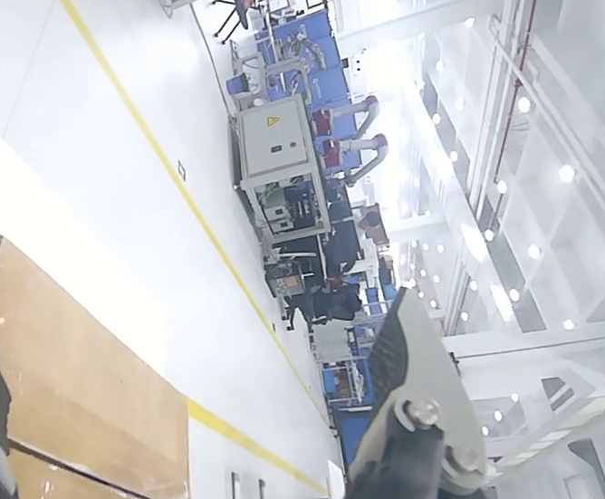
Is the spot at column 87, row 134 or the spot at column 101, row 358 the nearer one?
Answer:
The spot at column 101, row 358
Looking at this photo, what's the depth of the spot at column 108, row 69, in meters? Roughly is fine.
Answer:
2.2 m
Does the spot at column 220, row 441 appear closer to the camera than the spot at column 196, row 41 in this picture?
Answer:
Yep
Distance of the spot at column 108, row 69 relative to the spot at column 220, row 441, in meters? Roughly is fine.
Answer:
2.4 m
Find the depth of the spot at column 146, row 27. (in meters) Roughly is fine.
Answer:
3.0 m
How far from the spot at column 146, row 27 is the spot at column 196, row 41, in meters? Roughly is fine.
Answer:
1.6 m
I need the actual distance from the spot at column 101, row 358 to the spot at column 25, row 282, not the on-screen one. (in meters) Roughly is fine.
Answer:
0.1 m
